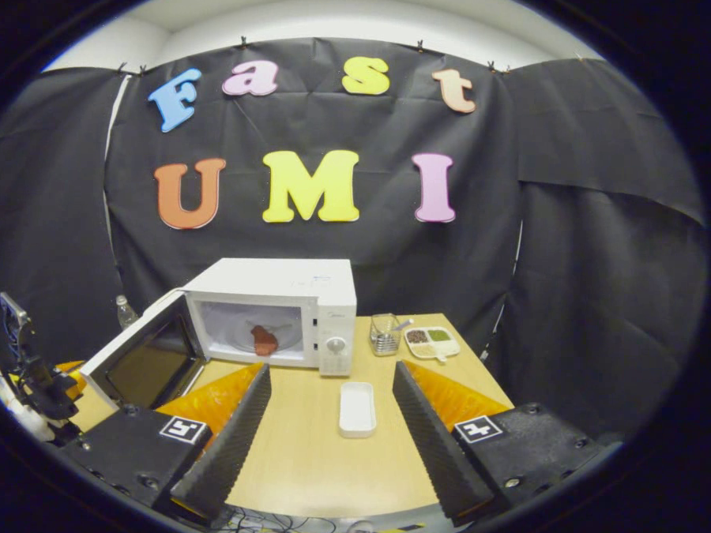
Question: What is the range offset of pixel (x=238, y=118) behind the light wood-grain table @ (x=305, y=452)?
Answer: 0.395m.

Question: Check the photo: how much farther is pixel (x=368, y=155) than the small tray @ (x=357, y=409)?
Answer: 0.419m.

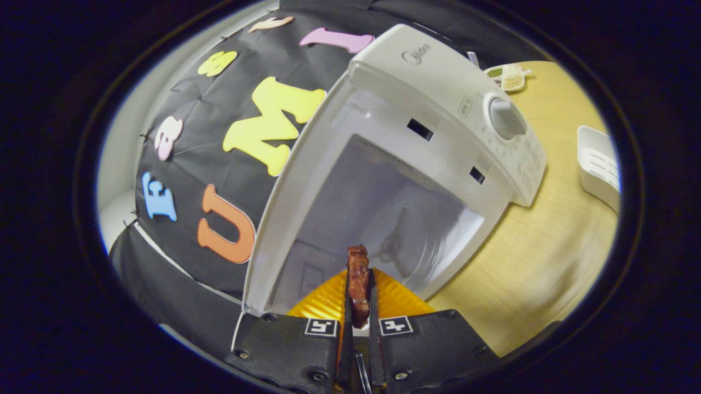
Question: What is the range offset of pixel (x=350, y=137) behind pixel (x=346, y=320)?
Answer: 0.049m.

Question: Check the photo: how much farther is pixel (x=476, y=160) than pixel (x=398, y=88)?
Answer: 0.035m.

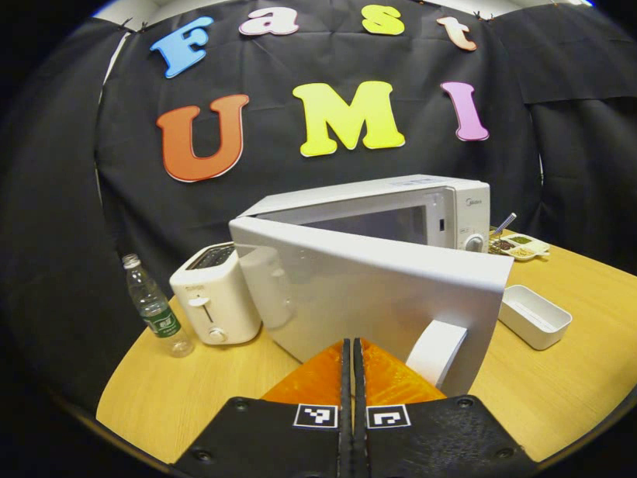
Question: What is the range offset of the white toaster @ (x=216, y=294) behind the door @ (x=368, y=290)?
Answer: 0.197m.

